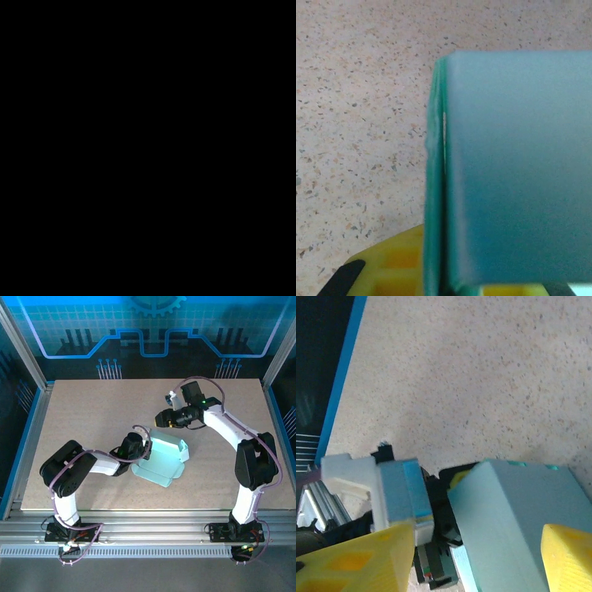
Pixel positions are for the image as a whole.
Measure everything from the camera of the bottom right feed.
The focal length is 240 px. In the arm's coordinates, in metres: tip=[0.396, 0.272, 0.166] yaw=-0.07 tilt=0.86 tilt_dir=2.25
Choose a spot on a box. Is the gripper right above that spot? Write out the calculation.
Box: pixel (521, 524)
Spot straight below the gripper: (551, 512)
Offset right in the image: about -0.005 m
Offset up in the image: about -0.003 m
Image right, in the arm's axes = (cos(yaw), sin(yaw)) = (cos(-0.07), sin(-0.07)) = (0.998, -0.070)
Image up, in the arm's axes = (-sin(yaw), cos(yaw)) = (0.070, 0.998)
Move = offset right * image right + offset up * image up = -0.005 * (0.998, -0.070) + (-0.003) * (0.070, 0.998) = (-0.005, -0.003) m
Target = tip + move = (0.396, 0.272) + (-0.005, -0.003) = (0.391, 0.269) m
Distance to move = sqrt((-0.005)^2 + (-0.003)^2) = 0.006 m
Lined up (within 0.02 m)? 0.006 < 0.02, so yes
